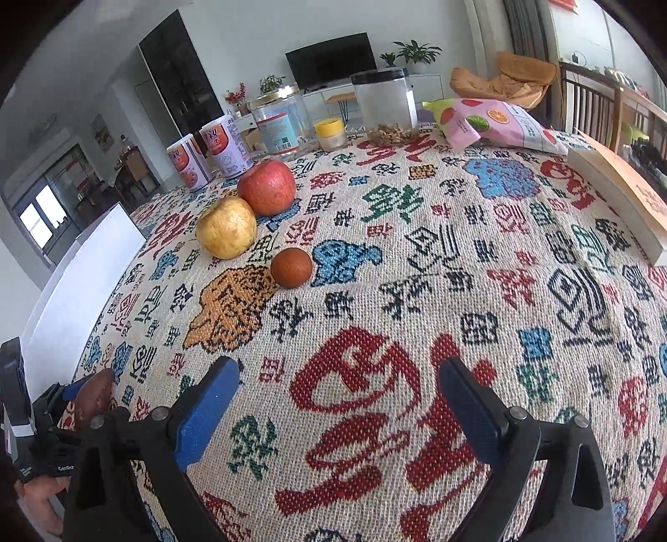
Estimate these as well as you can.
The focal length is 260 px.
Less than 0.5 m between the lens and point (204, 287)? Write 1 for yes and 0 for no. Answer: 1
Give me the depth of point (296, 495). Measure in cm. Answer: I'd say 10.0 cm.
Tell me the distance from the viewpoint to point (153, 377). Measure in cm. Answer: Close to 17.4 cm.
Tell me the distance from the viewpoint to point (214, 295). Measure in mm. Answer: Point (214, 295) sits about 216 mm away.
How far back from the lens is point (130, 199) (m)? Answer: Around 2.996 m.
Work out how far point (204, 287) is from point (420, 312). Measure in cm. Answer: About 19.7 cm.
